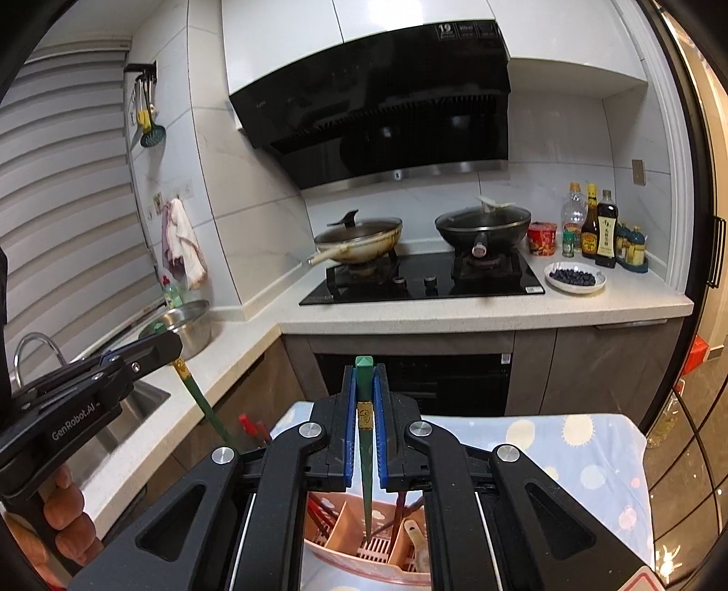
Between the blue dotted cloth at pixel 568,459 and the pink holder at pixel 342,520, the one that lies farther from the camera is the blue dotted cloth.
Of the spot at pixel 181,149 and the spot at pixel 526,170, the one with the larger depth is the spot at pixel 526,170.
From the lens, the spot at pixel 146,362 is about 4.6 in away.
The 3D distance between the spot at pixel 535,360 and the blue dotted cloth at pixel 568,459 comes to 15.1 in.
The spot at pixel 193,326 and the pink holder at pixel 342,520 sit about 27.5 in from each other.
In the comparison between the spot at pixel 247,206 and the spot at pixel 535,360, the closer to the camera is the spot at pixel 535,360.
